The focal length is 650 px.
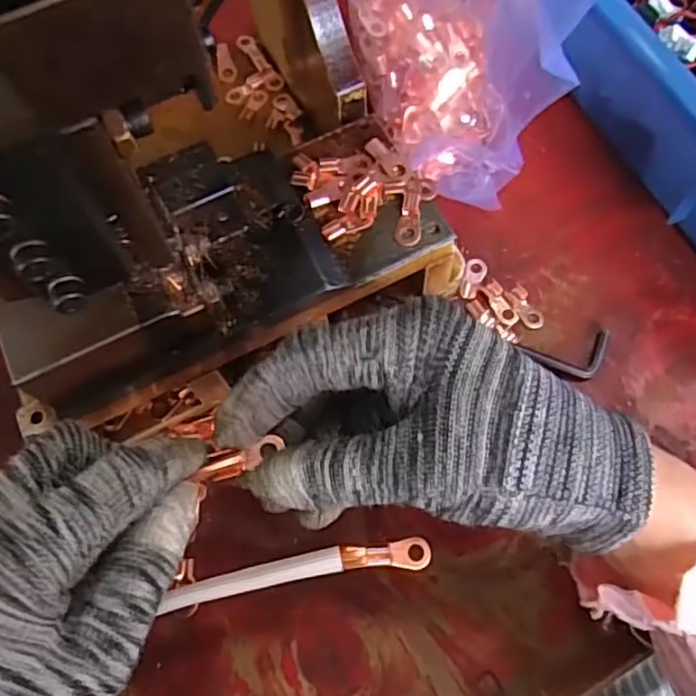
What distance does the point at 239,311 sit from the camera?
0.278 m

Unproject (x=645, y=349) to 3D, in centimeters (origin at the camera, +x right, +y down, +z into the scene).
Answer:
(15.4, 0.1, 33.7)

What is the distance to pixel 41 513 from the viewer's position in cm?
18.4

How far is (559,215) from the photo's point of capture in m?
0.370

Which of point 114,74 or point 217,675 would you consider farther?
point 217,675

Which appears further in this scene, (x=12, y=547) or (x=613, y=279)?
(x=613, y=279)

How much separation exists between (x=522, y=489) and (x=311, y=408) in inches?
3.09

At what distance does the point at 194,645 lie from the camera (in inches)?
11.65

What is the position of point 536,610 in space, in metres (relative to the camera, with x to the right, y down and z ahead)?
(0.086, 0.119, 0.295)

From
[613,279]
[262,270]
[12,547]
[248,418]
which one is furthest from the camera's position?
[613,279]

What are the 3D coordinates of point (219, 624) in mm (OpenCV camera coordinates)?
(-59, 127, 299)

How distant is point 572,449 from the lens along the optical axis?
196mm

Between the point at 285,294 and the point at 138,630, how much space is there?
14.3cm

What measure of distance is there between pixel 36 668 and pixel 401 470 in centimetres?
11.4

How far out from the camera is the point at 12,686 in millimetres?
170

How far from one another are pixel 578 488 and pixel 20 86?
7.11 inches

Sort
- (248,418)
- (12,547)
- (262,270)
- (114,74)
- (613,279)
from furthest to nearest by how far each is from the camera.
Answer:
(613,279), (262,270), (248,418), (12,547), (114,74)

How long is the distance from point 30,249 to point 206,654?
20.6 cm

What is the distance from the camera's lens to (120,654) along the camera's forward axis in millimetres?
190

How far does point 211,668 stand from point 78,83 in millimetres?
250

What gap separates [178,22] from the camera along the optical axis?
0.147 meters

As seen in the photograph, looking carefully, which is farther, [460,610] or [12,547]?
[460,610]

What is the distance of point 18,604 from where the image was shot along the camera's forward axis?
0.560 feet
